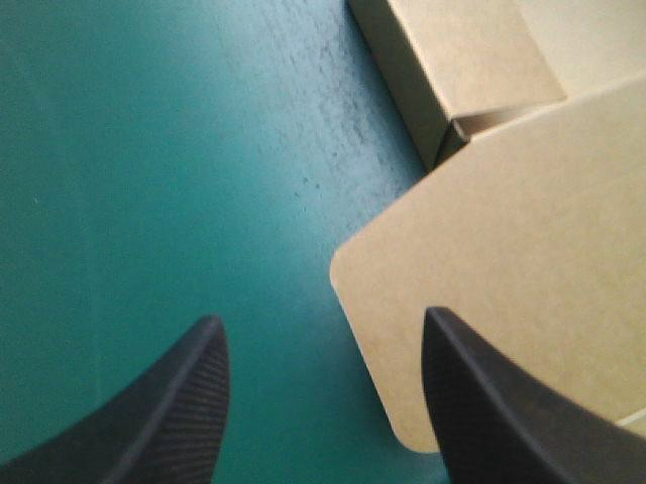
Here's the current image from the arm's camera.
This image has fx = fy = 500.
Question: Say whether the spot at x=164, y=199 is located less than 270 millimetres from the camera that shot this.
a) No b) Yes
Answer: a)

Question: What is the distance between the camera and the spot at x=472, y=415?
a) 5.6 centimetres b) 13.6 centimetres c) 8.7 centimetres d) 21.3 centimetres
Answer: c)

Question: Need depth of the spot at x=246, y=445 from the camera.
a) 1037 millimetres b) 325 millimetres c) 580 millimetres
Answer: b)

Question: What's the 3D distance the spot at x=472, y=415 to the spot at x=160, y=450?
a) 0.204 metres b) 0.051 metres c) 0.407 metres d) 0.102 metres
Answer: b)

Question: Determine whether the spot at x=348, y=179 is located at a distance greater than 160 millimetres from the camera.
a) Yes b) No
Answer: a)

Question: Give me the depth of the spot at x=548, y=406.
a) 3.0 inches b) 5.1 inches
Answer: a)

